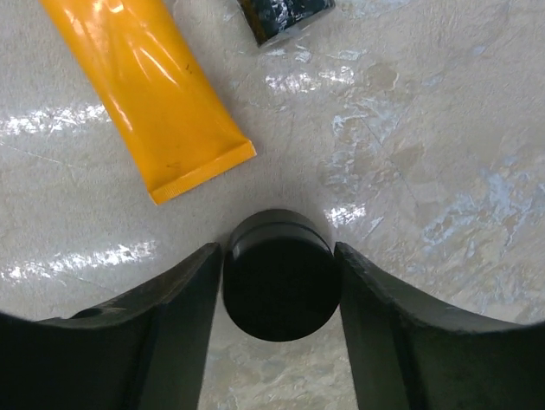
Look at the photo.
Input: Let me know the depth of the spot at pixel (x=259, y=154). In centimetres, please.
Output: Its depth is about 14.4 cm.
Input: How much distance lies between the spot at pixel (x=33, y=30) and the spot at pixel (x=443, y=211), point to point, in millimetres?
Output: Approximately 184 mm.
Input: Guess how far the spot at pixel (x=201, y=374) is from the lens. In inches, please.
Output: Depth: 4.6 in.
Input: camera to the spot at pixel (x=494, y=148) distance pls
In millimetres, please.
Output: Maybe 155 mm.
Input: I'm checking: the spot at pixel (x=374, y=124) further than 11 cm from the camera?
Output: Yes.
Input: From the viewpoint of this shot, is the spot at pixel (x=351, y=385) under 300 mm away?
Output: Yes.
